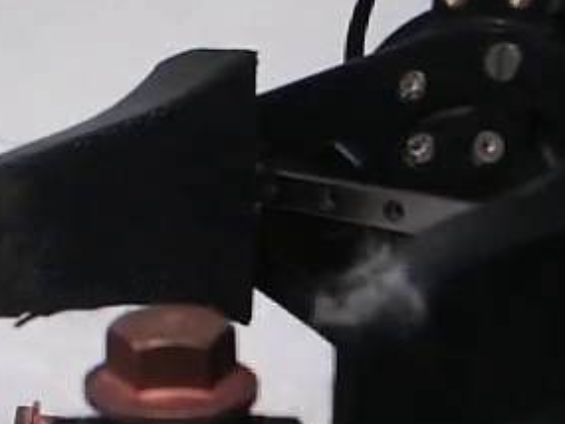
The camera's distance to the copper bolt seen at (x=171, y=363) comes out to 10.6 cm.
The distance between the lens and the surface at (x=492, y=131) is 17.8 cm.
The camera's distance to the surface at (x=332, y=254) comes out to 19.6 cm.
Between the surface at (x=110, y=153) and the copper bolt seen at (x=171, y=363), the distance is 7.0 cm.
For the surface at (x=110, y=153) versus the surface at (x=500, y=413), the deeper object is the surface at (x=110, y=153).
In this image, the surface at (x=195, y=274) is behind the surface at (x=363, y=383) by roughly 9.0 cm.
